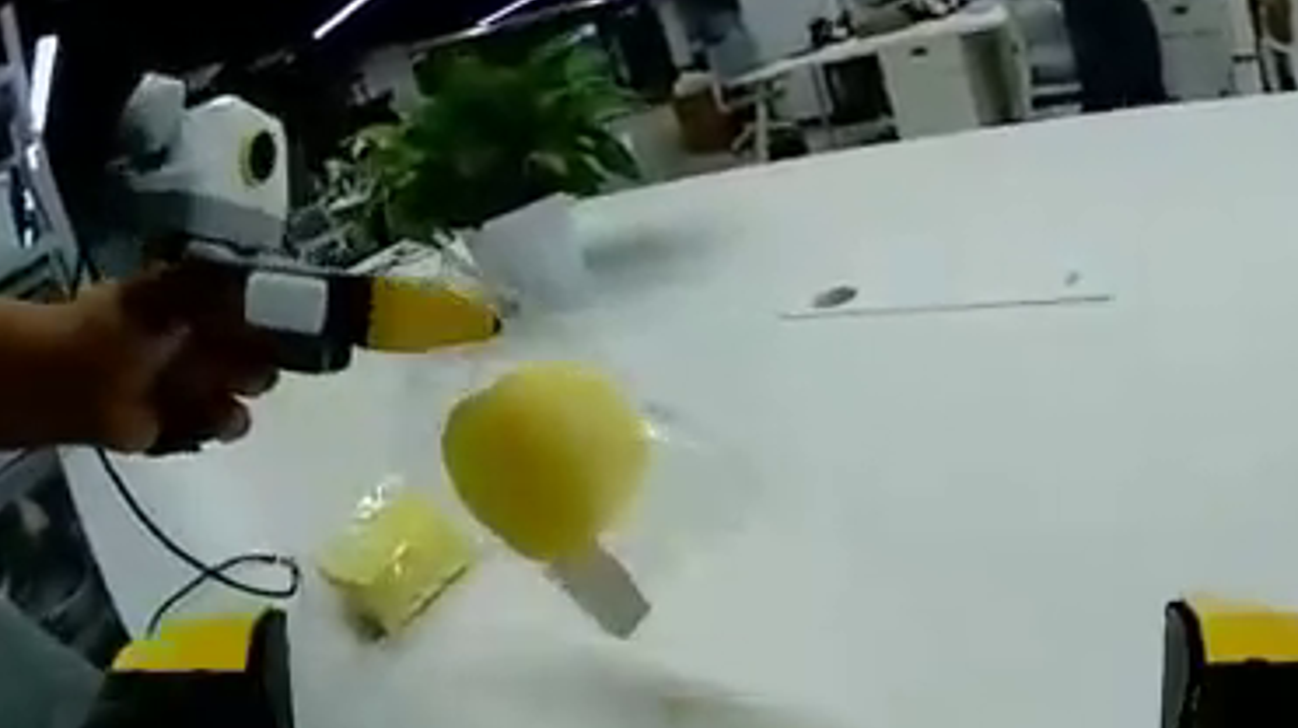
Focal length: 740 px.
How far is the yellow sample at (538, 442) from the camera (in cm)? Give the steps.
Real span ≈ 7.1 cm
Edge pixels: (483, 387), (616, 520)
Span in the image = √((616 - 483)² + (520 - 387)²) = 188 px
Depth = focal length · real span / span in the image = 740 · 7.1 / 188 = 27.9 cm
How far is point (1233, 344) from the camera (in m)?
0.38
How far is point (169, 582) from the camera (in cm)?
49.3
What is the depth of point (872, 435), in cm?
43.7
